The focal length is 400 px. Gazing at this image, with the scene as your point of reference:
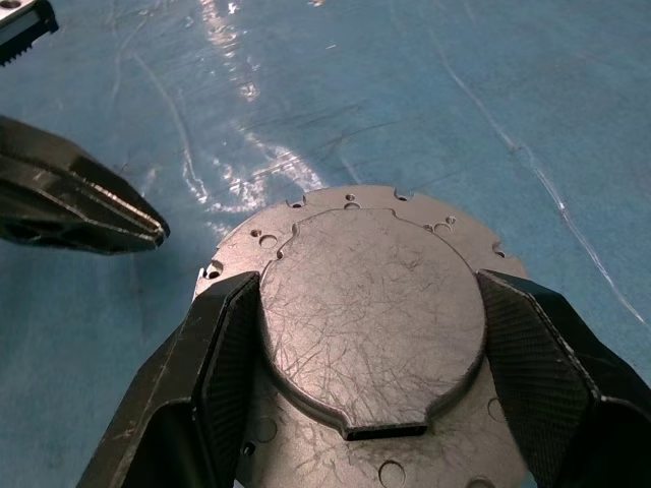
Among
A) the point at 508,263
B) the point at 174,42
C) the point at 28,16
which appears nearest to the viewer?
the point at 508,263

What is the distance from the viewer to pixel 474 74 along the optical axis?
0.695ft

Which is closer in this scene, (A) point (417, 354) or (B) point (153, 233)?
(A) point (417, 354)

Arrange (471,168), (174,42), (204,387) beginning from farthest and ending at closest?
(174,42) > (471,168) > (204,387)

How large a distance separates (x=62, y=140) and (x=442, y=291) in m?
0.120

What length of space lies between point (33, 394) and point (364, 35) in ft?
0.822

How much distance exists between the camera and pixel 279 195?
0.603ft

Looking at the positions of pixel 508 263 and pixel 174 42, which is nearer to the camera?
pixel 508 263

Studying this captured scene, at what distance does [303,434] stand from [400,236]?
53 mm

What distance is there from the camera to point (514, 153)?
179 millimetres

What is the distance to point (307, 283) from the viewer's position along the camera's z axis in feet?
0.319

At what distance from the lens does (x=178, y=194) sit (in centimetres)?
19.4

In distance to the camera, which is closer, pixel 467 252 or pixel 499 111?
pixel 467 252

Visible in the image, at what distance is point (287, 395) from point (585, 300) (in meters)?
0.115

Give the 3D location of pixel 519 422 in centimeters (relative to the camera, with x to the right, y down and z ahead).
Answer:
(3.8, 3.3, 7.7)

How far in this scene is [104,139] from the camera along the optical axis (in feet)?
0.755

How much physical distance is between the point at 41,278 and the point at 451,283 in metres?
0.176

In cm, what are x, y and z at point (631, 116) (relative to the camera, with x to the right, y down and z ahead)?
(14.2, -6.1, 18.2)

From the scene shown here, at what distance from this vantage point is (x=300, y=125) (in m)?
0.208

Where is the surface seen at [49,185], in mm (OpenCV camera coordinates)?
(-76, -18, 112)

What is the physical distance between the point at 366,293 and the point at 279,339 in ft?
0.075

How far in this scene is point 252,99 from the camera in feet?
0.745

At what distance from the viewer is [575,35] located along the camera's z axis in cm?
22.0
